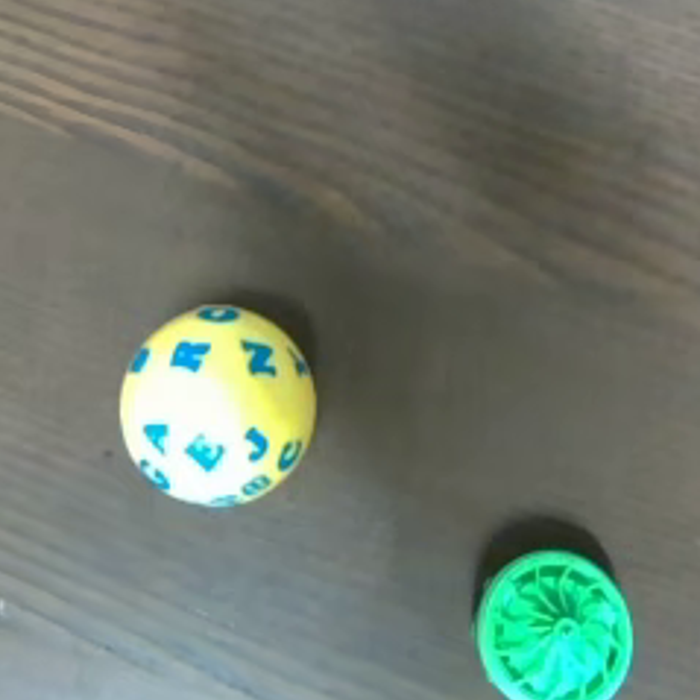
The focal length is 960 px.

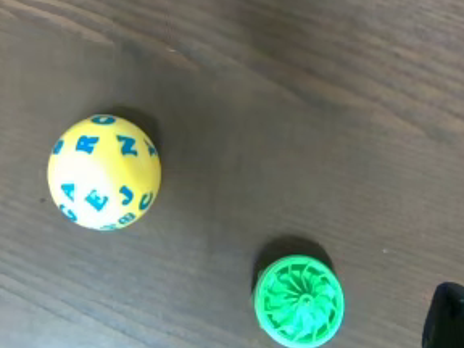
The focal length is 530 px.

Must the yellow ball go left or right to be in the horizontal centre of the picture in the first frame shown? right
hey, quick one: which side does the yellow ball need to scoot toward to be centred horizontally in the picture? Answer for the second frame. right
